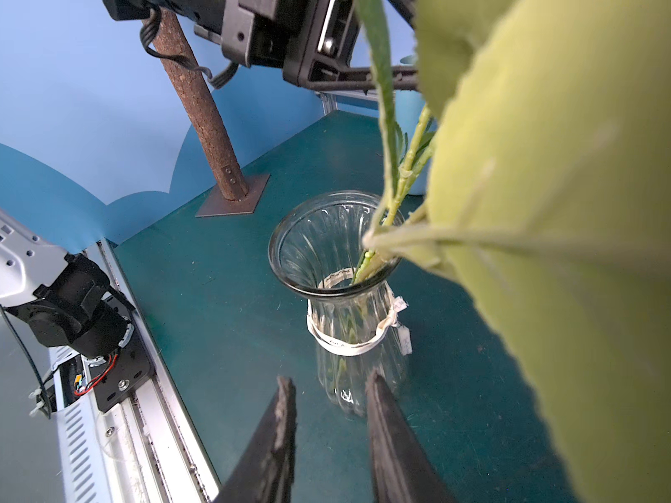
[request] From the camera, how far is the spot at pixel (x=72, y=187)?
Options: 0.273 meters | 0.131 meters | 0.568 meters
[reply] 0.568 meters
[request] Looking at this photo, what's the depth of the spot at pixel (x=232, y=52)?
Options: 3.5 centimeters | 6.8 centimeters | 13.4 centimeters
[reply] 13.4 centimeters
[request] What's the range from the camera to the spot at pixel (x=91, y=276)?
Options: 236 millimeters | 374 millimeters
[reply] 374 millimeters
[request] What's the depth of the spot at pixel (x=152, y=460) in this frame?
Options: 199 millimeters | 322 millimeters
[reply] 322 millimeters
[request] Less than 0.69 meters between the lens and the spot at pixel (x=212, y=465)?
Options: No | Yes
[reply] Yes
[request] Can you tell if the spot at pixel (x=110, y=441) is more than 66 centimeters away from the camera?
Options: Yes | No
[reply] No
